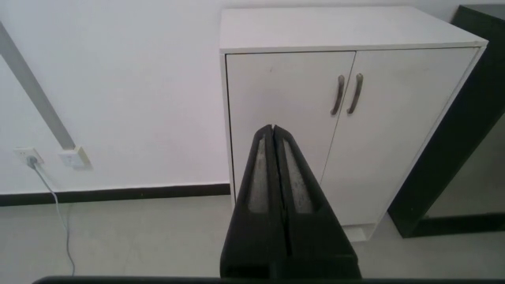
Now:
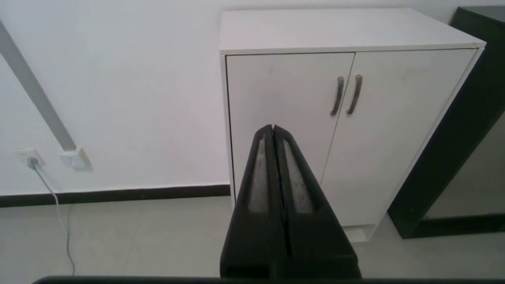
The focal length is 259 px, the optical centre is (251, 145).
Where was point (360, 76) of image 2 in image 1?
[361, 75]
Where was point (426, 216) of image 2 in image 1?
[426, 215]
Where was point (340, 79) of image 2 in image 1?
[341, 78]
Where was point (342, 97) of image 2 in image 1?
[343, 96]
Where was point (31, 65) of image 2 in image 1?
[29, 64]
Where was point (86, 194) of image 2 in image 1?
[85, 193]
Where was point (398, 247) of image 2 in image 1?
[397, 246]
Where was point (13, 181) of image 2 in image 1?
[12, 180]
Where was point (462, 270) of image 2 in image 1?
[462, 270]
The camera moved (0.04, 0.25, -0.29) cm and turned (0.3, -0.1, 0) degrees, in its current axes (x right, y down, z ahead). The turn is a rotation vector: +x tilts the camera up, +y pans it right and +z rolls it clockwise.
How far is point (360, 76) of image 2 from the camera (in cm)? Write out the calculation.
Same point in image 1: (361, 75)
Lens distortion: small
Corrected for the turn = (361, 75) rotated by (-0.3, 0.1, 0) degrees = (361, 76)
Disparity in x = 361 − 360 = 1 px, too small to triangulate
Depth by eye ≈ 52.7 cm
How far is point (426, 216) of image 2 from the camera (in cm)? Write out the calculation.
Same point in image 1: (426, 215)
Lens distortion: small
Corrected for the turn = (426, 215) rotated by (-0.3, 0.1, 0) degrees = (427, 217)
Disparity in x = 427 − 426 = 1 px, too small to triangulate
Depth by eye ≈ 94.6 cm
